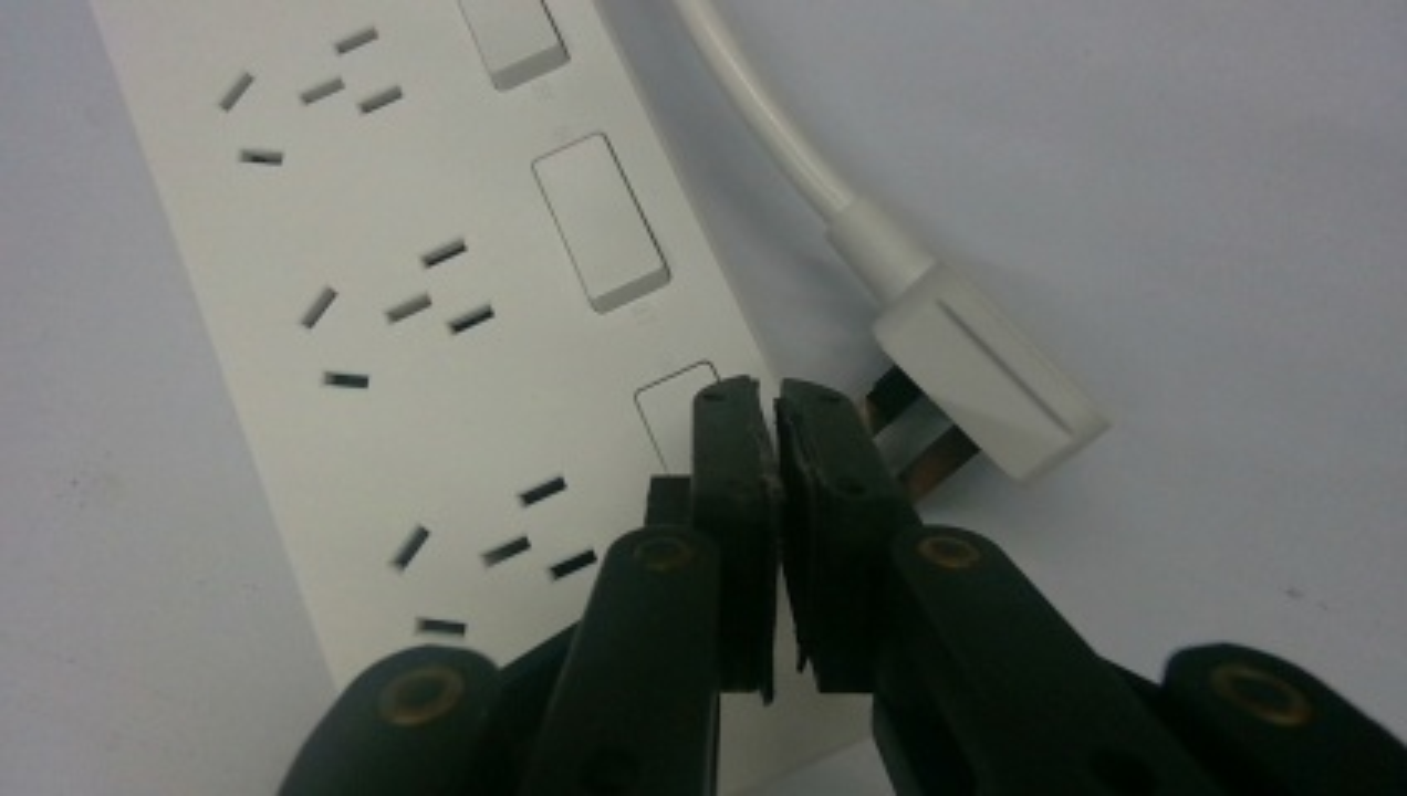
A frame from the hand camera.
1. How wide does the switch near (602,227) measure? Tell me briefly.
Around 1.3 cm across.
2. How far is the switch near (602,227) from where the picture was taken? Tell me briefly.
Around 12.0 cm.
